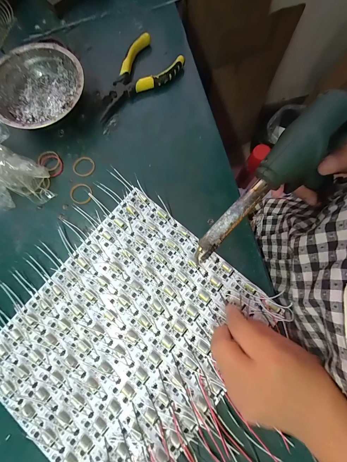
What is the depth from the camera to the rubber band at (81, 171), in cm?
29.6
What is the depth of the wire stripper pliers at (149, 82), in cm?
30.8
